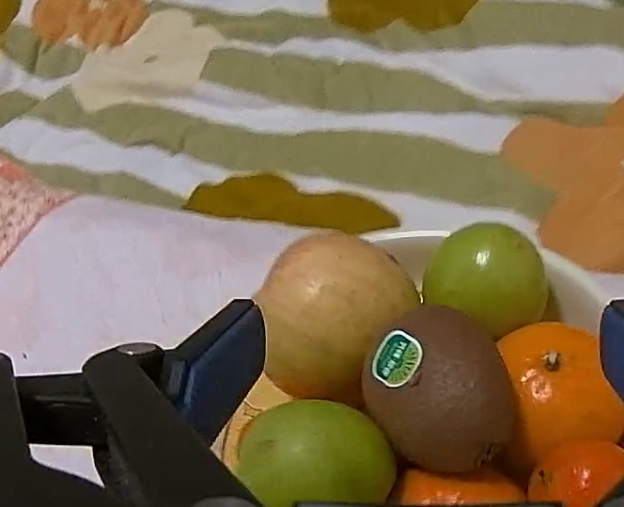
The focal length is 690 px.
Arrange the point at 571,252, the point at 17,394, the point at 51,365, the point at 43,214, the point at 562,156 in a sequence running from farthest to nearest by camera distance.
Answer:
the point at 562,156, the point at 571,252, the point at 43,214, the point at 51,365, the point at 17,394

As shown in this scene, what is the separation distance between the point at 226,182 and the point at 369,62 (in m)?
0.235

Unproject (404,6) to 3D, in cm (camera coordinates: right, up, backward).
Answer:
(12.0, 33.0, -89.4)

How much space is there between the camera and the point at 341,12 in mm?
952

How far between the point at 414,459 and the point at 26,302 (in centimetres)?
29.2

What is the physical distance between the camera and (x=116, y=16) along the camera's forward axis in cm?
109.4

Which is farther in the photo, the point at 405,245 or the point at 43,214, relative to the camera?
the point at 43,214

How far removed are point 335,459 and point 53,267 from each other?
287 mm

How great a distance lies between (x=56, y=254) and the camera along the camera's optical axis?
0.444 m

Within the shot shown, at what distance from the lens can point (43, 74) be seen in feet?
3.539

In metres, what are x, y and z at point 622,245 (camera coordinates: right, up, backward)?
(0.266, 0.002, -0.566)

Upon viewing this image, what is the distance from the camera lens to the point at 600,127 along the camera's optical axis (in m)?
0.672

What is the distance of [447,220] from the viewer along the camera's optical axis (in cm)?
63.5

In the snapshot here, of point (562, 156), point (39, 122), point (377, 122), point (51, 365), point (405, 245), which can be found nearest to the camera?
point (405, 245)

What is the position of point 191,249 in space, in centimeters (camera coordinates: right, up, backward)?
(-7.2, 0.1, -41.6)

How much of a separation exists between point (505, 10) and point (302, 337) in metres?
0.650

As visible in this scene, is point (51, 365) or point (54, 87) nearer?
point (51, 365)

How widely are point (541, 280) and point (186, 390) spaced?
201 millimetres

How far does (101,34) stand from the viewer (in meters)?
1.077

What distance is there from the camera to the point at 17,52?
110.1 cm

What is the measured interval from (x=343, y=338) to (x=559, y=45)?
23.70 inches

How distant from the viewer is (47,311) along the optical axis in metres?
0.407

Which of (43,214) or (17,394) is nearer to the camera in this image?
(17,394)
